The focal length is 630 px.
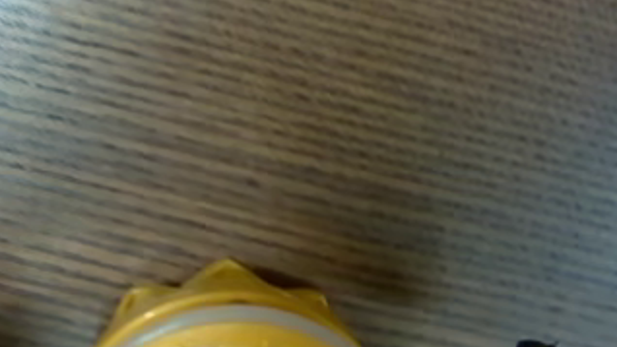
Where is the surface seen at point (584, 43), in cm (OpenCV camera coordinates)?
(4.6, -2.2, 11.4)

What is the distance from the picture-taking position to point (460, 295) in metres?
0.120

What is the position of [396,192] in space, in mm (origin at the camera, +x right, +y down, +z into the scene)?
(15, 3, 114)

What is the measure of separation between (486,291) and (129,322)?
0.064 m

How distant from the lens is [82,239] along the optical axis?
0.106m

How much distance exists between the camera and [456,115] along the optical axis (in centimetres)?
11.3

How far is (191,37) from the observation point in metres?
0.102

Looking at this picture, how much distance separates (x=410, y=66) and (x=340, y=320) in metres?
0.046

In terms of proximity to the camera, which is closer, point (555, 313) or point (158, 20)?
point (158, 20)

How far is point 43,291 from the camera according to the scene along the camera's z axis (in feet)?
0.351

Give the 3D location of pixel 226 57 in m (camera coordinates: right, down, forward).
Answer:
(-0.014, -0.019, 0.104)

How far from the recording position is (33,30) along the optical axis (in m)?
0.098

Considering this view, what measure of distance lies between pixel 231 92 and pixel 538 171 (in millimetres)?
55

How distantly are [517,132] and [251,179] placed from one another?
0.152ft

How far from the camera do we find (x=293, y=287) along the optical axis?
11.4cm

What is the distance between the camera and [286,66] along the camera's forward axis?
0.106 metres

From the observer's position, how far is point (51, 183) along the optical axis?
0.104m

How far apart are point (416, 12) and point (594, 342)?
69 millimetres

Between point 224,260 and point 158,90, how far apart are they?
3.2 centimetres
